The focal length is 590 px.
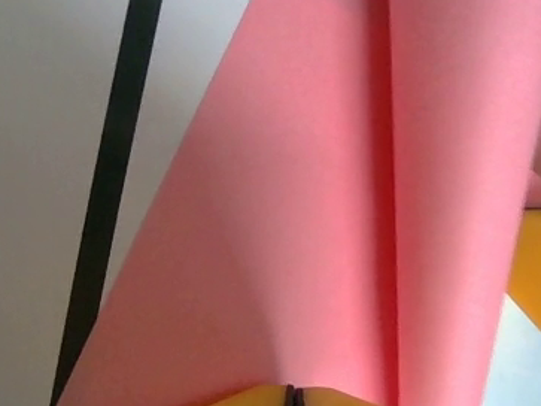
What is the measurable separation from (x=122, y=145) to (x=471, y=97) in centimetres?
5.3

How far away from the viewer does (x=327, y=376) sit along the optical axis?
0.340 ft

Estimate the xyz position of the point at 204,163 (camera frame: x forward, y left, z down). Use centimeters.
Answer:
(7.7, 0.8, -0.5)

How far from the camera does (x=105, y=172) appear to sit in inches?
2.70

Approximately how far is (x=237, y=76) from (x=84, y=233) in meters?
0.03

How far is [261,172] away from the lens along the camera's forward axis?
0.08 meters

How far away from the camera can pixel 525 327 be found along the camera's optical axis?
157mm

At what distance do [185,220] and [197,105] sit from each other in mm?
15

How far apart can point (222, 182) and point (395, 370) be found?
61 mm

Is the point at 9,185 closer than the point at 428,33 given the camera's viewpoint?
Yes

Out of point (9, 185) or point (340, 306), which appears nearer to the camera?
point (9, 185)

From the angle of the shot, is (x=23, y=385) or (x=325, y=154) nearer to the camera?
(x=23, y=385)

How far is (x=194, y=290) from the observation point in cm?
8.1

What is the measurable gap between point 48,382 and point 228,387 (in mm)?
28

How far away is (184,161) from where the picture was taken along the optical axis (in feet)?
0.25

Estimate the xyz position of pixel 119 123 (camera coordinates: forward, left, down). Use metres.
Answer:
(0.068, 0.017, -0.009)

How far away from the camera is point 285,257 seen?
9.0 cm

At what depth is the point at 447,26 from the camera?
86 mm

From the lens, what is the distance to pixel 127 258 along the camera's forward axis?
0.07 metres

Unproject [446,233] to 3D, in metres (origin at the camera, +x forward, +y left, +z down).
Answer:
(0.099, -0.030, 0.005)

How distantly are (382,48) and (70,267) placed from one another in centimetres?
5.7
